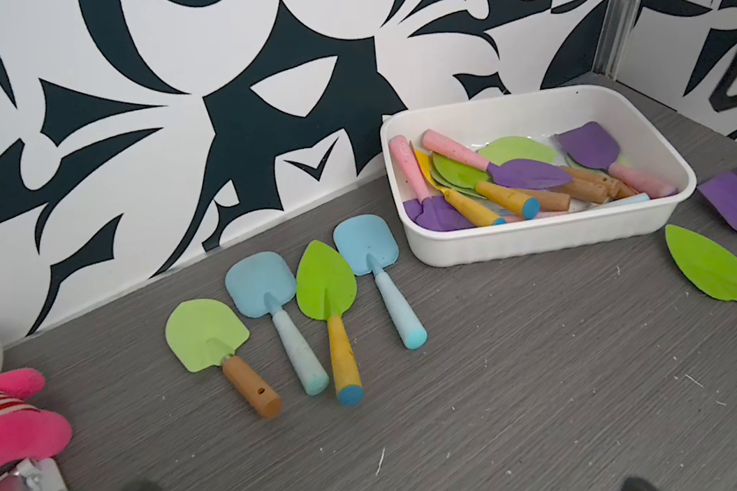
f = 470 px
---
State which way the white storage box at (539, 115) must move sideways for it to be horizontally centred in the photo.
left
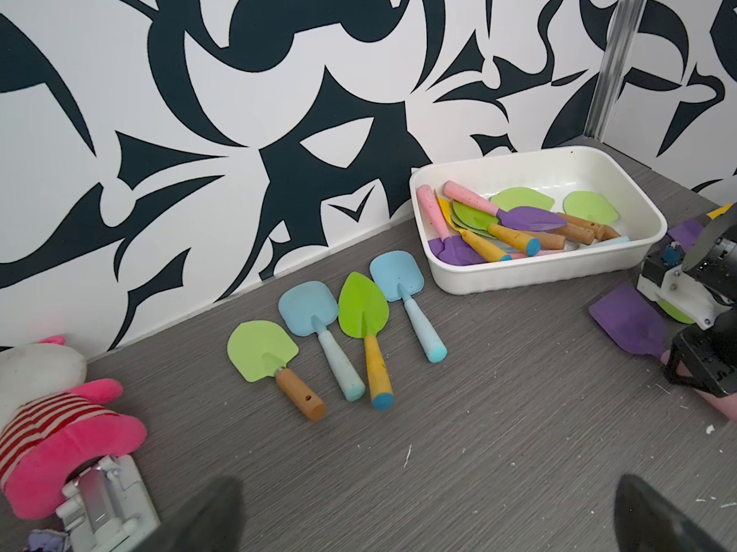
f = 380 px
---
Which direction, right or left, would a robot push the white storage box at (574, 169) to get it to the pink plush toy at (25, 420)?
left
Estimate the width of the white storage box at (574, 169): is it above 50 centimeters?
no
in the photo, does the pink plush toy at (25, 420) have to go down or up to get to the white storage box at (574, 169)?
up
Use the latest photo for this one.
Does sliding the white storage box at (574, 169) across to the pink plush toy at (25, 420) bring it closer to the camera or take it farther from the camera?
closer
